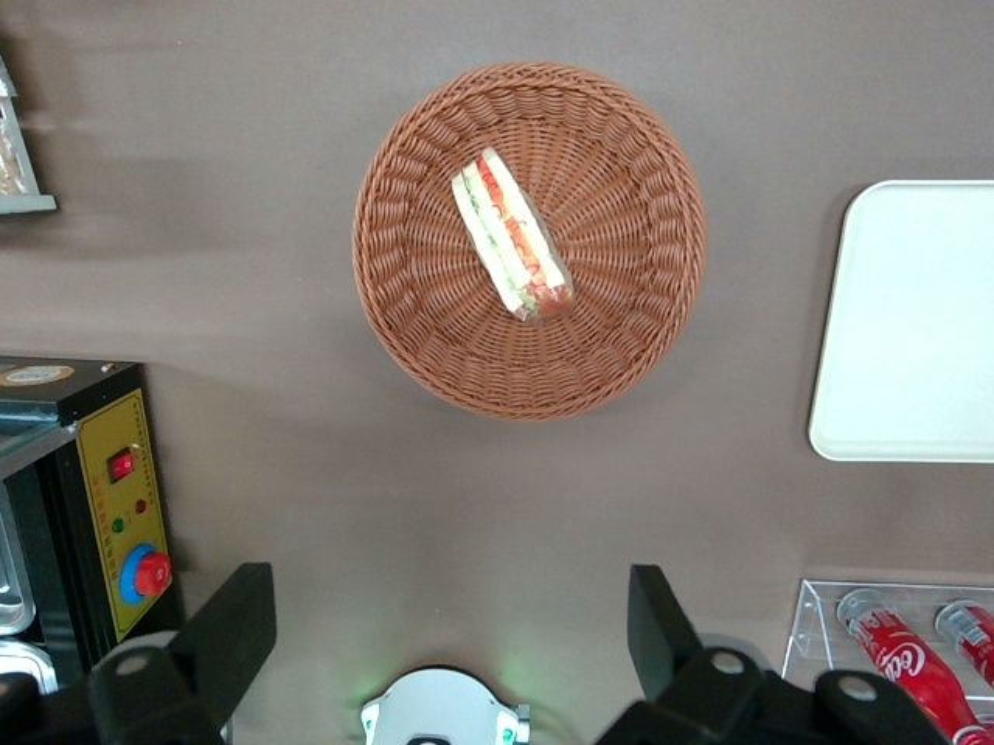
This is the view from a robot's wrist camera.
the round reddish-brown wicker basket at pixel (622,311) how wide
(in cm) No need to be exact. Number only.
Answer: 29
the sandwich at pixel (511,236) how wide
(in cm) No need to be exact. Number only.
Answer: 5
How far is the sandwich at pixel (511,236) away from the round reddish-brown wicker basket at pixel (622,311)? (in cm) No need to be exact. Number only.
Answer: 15
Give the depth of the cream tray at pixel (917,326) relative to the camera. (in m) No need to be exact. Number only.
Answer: 0.56
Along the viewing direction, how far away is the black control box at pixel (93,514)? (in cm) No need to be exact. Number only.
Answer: 54
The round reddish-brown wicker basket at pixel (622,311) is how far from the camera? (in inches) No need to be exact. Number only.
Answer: 22
